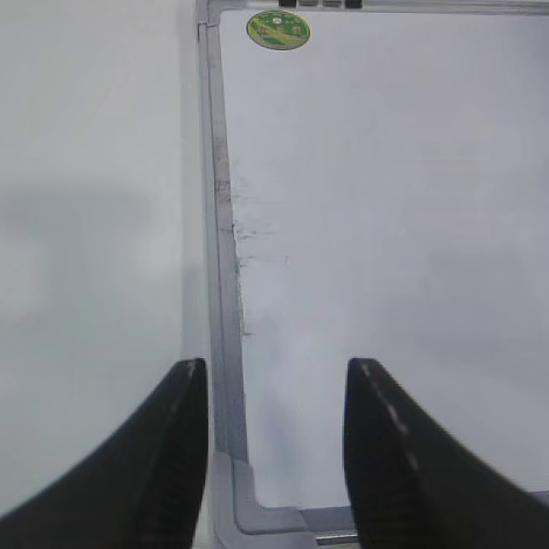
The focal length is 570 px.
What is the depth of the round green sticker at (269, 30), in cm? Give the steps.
Actual size ≈ 5.4 cm
Edge pixels: (247, 30), (309, 30)
Size in the image = 309 − 247 = 62 px
Depth = focal length × actual size / size in the image = 570 × 5.4 / 62 = 49.6 cm
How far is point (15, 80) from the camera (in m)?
0.451
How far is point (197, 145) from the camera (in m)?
0.426
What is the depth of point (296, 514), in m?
0.283
